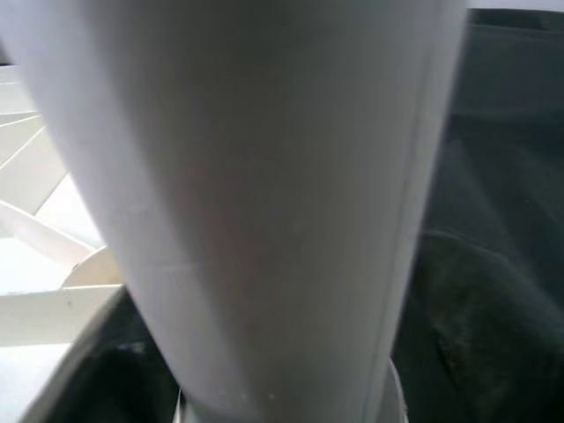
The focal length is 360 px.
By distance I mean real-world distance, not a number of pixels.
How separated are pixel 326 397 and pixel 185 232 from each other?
38 mm

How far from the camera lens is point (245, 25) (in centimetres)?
3.6

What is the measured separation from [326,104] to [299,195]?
1.3 cm

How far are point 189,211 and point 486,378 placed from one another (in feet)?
0.20

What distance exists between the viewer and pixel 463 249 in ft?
0.22

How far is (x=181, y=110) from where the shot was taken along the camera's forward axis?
1.80 inches

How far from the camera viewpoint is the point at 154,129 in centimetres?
4.8

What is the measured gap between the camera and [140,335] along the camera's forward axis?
0.194 ft

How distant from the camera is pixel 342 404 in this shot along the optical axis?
6.4cm

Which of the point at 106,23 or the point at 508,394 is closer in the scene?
the point at 106,23

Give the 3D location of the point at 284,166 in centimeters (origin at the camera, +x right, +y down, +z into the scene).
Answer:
(0.0, -0.5, 4.8)

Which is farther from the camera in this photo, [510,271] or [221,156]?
[510,271]

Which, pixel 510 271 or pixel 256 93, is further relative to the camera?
pixel 510 271

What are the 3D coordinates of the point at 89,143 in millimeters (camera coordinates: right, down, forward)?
(-28, -9, 53)

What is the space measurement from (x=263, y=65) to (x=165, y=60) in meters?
0.01

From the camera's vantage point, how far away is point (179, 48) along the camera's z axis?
1.59 inches

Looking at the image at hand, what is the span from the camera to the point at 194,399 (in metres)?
0.06

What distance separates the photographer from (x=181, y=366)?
61 mm

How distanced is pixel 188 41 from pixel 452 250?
5.8 cm

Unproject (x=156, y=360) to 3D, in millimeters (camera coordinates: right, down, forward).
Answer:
(-21, 26, 61)

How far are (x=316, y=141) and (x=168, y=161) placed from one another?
0.02 metres
